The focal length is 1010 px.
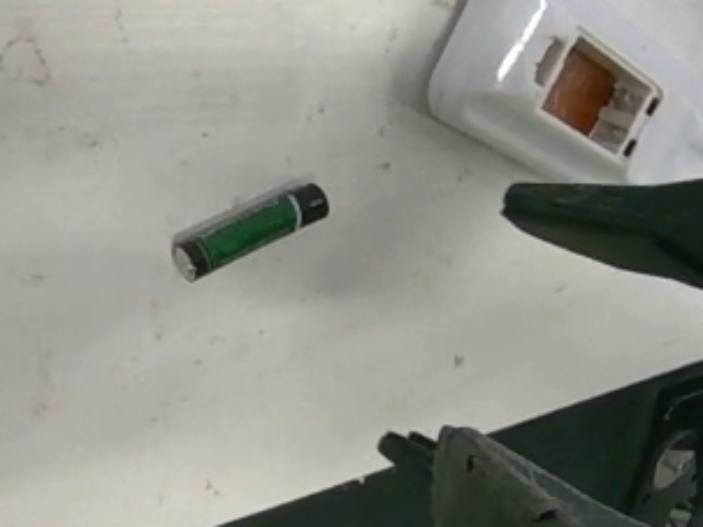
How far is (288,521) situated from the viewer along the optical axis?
326 millimetres

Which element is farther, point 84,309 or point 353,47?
point 353,47

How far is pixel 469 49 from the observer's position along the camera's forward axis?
0.902 feet

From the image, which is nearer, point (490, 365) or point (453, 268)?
point (453, 268)

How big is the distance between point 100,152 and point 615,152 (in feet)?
0.548

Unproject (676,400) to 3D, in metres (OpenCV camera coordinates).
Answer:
(0.140, 0.061, 0.465)

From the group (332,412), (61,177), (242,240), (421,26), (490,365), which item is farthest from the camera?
(490,365)

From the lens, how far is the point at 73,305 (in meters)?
0.235

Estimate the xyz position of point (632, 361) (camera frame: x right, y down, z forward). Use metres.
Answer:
(0.113, 0.041, 0.434)

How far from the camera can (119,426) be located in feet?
0.853

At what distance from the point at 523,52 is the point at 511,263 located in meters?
0.092

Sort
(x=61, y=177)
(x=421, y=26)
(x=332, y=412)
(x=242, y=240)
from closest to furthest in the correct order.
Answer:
(x=61, y=177), (x=242, y=240), (x=421, y=26), (x=332, y=412)

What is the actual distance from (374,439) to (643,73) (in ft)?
0.457

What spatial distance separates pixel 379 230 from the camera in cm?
29.8

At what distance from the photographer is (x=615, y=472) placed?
46.8cm

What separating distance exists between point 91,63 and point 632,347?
0.283 m

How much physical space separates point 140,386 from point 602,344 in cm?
21.5

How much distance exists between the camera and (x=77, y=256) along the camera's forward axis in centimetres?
23.0

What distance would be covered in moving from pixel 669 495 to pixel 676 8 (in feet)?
0.818

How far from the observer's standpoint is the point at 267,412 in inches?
11.71

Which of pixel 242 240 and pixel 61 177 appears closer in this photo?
pixel 61 177

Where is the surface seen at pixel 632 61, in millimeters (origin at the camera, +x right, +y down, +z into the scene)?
(78, -57, 308)

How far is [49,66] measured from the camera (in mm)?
207
